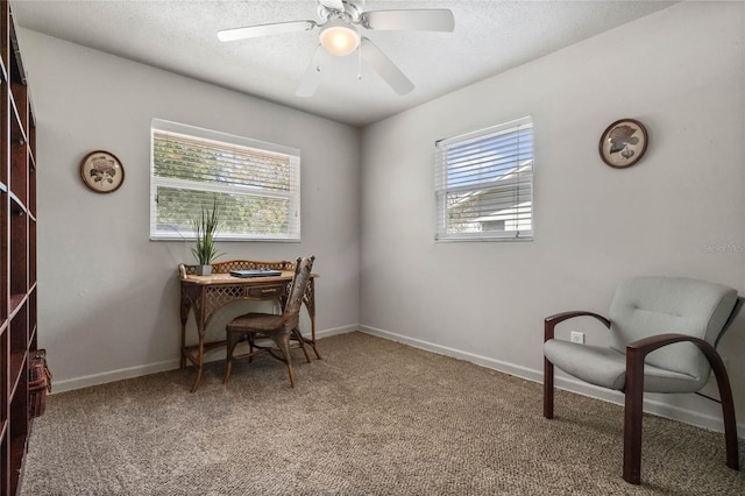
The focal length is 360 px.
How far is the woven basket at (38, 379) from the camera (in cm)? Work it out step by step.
Opposite edges: (38, 349), (40, 416)
Physical size: about 34.0 cm
Size in the image = sqrt((40 - 38)^2 + (416 - 349)^2) = 67 px
Depth = focal length * physical size / size in the image = 360 * 34.0 / 67 = 182.7 cm
